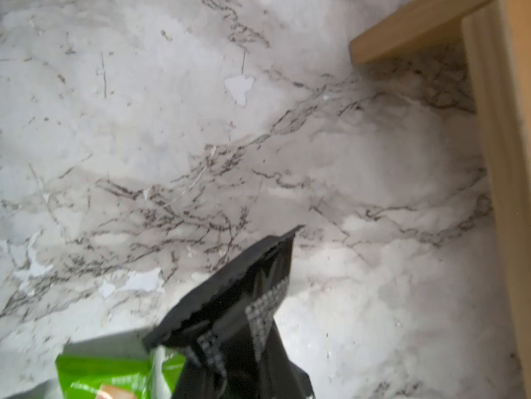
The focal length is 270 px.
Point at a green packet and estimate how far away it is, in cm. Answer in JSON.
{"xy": [105, 386], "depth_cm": 12.7}
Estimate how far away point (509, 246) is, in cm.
8.9
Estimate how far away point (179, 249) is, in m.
0.142
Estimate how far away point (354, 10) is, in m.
0.147
